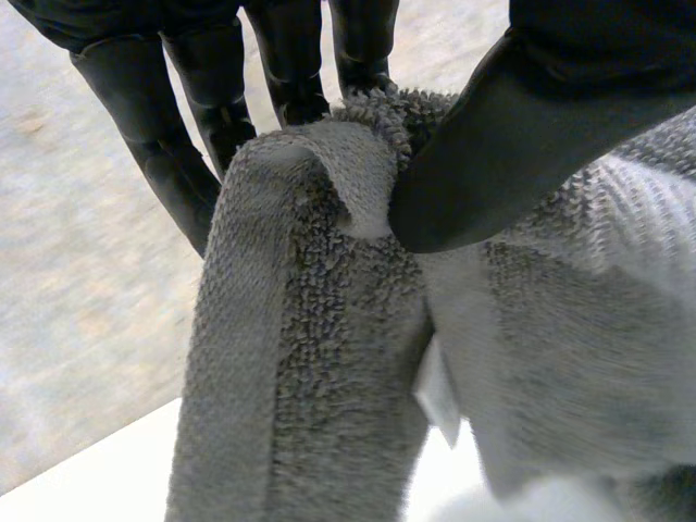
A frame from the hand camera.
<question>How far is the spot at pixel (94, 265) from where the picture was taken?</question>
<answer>0.568 metres</answer>
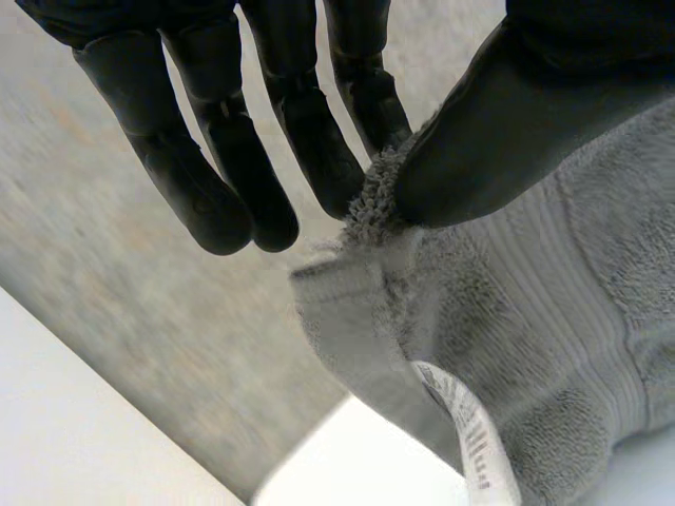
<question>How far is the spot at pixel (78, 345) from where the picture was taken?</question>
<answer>0.590 metres</answer>
